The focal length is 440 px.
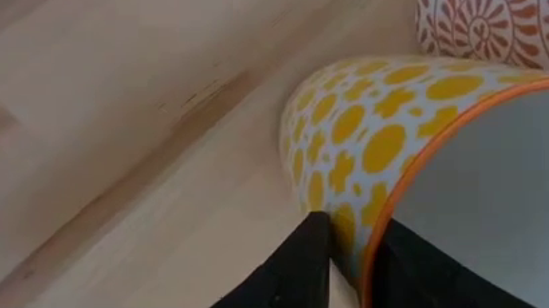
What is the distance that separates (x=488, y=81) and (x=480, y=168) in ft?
0.190

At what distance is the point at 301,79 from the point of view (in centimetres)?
19.0

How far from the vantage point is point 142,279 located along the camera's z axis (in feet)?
0.629

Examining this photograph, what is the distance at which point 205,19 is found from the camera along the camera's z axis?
31.2cm

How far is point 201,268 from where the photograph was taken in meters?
0.200

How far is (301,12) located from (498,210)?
0.238 metres

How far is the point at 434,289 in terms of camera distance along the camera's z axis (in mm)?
64

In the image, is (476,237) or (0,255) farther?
(0,255)

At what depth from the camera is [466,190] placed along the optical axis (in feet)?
0.482

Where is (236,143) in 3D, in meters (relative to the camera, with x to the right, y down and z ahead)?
(-0.016, -0.004, 0.191)

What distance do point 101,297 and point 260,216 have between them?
7.5 cm

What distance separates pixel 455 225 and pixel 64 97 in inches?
10.10

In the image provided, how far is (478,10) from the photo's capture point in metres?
0.156

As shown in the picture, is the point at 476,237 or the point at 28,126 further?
the point at 28,126

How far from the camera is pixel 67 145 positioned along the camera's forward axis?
30.3 cm

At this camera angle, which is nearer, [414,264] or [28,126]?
[414,264]

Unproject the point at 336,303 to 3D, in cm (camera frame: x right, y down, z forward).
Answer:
(3.4, 8.1, 23.2)

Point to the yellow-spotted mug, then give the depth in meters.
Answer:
[442,168], 0.151 meters
